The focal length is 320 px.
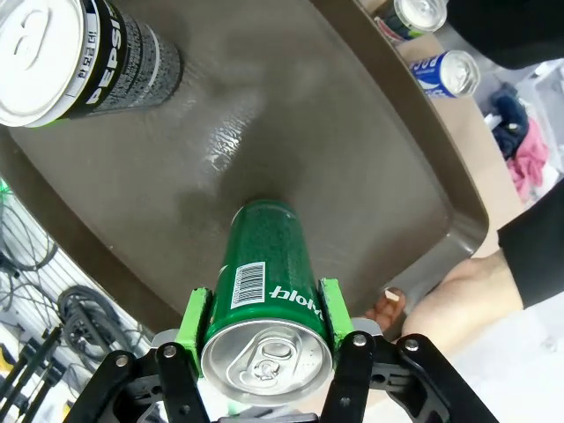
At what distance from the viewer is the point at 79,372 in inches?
29.14

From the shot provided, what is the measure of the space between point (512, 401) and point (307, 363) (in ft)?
5.02

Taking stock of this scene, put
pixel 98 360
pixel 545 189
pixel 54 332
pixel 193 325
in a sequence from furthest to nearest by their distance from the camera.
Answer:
pixel 545 189 > pixel 98 360 > pixel 54 332 > pixel 193 325

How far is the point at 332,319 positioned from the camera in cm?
11.8

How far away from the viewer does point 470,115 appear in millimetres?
409

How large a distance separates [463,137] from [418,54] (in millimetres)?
143

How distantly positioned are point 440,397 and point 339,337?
4.3 cm

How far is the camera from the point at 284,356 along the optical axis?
0.11 meters

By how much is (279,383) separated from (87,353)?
0.84 meters

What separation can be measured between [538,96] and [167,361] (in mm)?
1952

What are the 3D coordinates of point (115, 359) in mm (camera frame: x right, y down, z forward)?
(-57, 47, 91)

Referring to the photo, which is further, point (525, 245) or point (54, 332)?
point (54, 332)

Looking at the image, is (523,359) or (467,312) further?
(523,359)

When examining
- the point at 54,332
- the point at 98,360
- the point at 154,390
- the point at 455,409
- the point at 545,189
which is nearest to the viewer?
the point at 455,409

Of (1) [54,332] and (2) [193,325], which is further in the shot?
(1) [54,332]

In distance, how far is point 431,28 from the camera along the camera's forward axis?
0.25 metres

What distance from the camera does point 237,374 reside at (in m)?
0.12

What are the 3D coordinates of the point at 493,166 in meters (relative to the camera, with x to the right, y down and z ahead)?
(0.343, -0.087, 0.438)

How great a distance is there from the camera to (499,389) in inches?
43.65

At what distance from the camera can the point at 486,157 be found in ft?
1.42

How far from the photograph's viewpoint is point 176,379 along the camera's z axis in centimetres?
8.5

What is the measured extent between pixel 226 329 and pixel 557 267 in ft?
0.80

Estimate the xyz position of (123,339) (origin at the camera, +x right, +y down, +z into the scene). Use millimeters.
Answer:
(-380, 288, 668)
